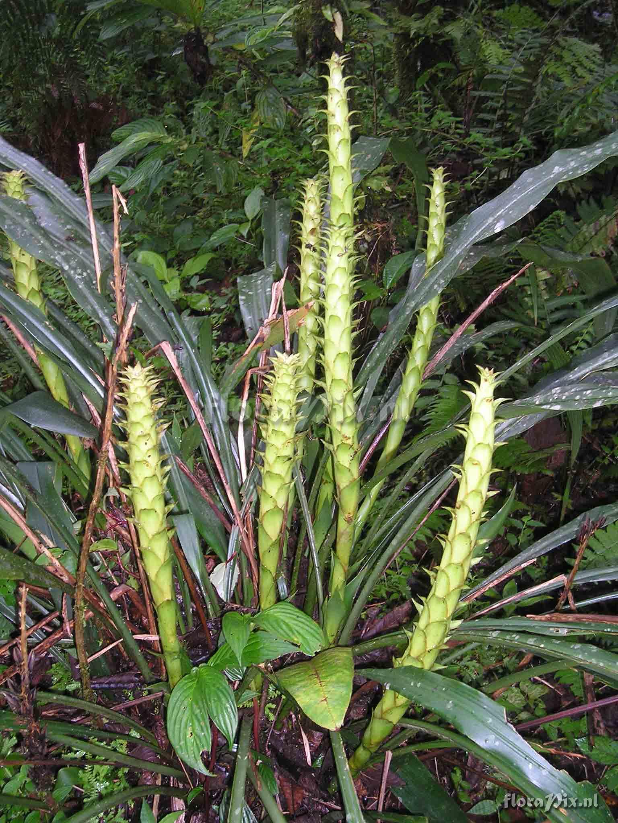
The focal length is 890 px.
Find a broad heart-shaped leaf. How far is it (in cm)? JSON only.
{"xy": [198, 713], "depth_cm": 89.6}
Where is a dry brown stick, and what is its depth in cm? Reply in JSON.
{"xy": [97, 500], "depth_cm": 92.4}
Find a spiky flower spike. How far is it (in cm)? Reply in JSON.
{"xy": [340, 334], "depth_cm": 99.5}
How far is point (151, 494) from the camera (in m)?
0.909
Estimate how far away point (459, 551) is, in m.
0.868
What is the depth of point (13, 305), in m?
1.089
